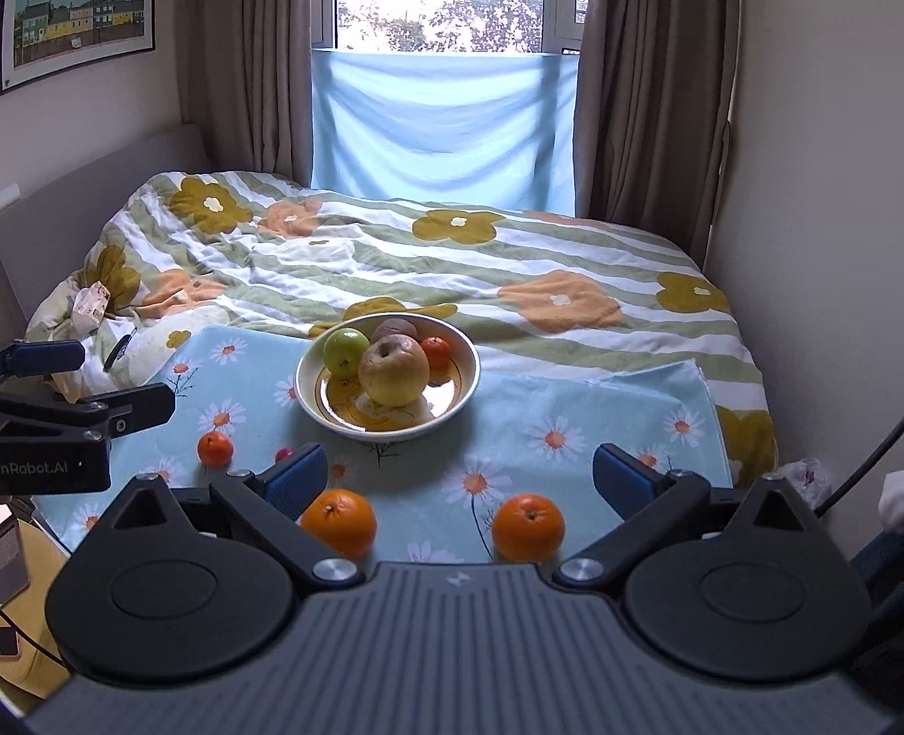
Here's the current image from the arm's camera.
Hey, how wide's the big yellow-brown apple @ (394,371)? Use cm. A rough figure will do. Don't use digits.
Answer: seven centimetres
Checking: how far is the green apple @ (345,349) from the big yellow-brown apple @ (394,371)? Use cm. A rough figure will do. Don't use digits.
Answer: eight centimetres
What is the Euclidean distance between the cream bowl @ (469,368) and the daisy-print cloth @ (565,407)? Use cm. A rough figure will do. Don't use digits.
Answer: eleven centimetres
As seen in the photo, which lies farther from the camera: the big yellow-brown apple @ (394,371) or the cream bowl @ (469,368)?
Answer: the cream bowl
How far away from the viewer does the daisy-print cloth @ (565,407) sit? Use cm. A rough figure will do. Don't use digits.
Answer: forty-four centimetres
